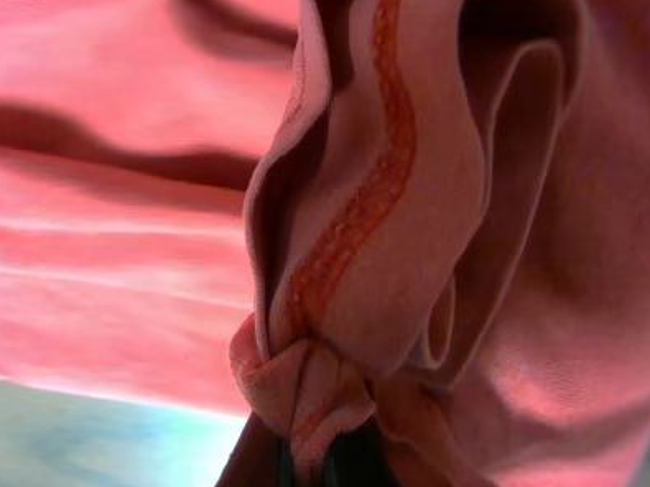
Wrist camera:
dist point <614, 173> to point <357, 364>, in cm?
Answer: 8.3
Estimate depth: point <379, 117>. Give it in cm.
Answer: 7.8
Give me the depth of point <548, 454>. Give it in cm.
Answer: 15.9
Hey, which is nearer the camera, point <601, 323> or point <357, 364>?
Answer: point <357, 364>
What distance is point <614, 173> from the camera at, in cm?
Answer: 12.4
What distance separates point <191, 369> from the camera, in cm?
Answer: 17.6
